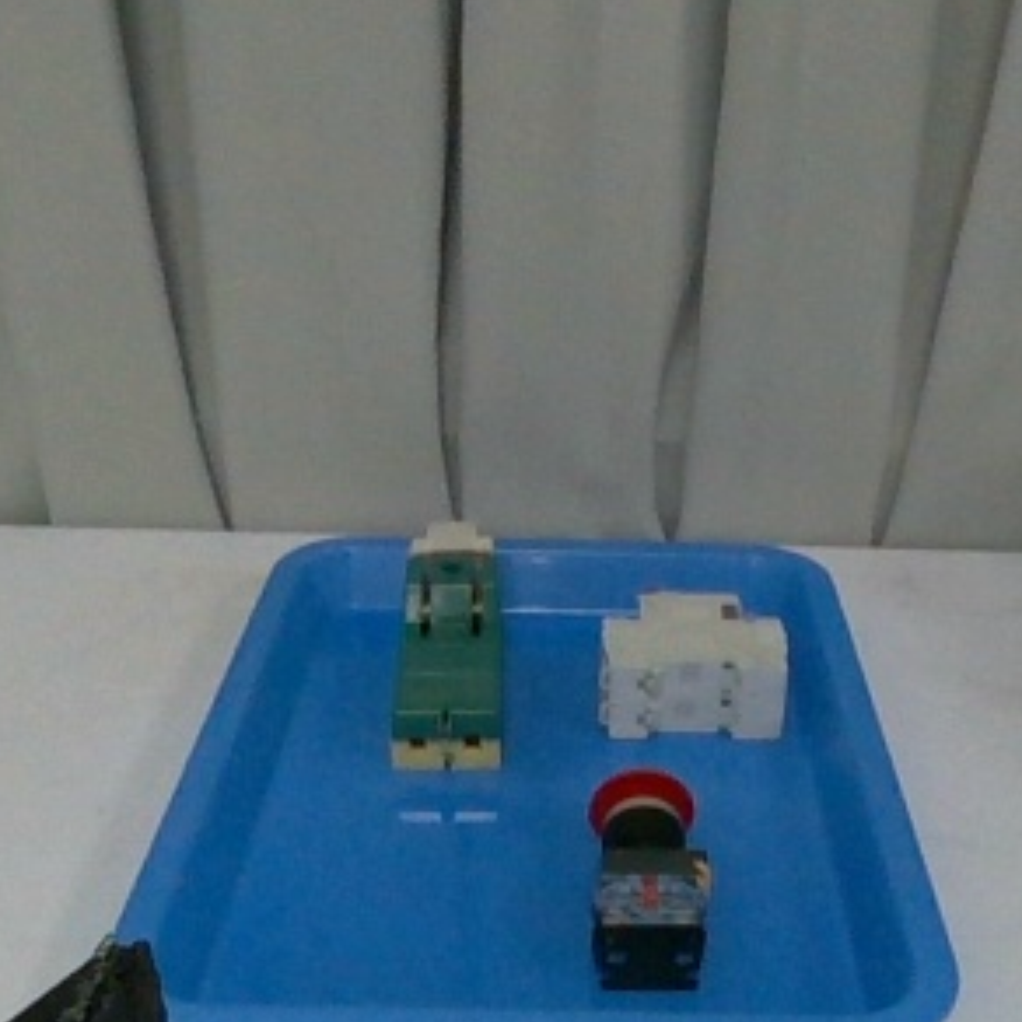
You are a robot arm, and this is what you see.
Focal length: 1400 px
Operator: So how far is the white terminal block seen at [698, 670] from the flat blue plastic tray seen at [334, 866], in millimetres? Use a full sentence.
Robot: A straight line from the white terminal block seen at [698, 670] to the flat blue plastic tray seen at [334, 866] would be 169 millimetres long.
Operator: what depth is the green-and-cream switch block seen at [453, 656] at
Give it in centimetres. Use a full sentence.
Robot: Measured from the camera, the green-and-cream switch block seen at [453, 656] is 58.4 centimetres away.
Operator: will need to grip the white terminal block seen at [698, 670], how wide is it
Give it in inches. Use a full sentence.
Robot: Edge to edge, the white terminal block seen at [698, 670] spans 2.9 inches.
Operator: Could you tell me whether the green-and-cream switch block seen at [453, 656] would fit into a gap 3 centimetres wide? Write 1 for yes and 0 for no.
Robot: 0
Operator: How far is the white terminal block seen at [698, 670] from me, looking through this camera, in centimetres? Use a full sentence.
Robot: The white terminal block seen at [698, 670] has a depth from the camera of 57.5 centimetres.
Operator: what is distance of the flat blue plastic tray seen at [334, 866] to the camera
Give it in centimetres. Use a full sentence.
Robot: The flat blue plastic tray seen at [334, 866] is at a depth of 51.1 centimetres.
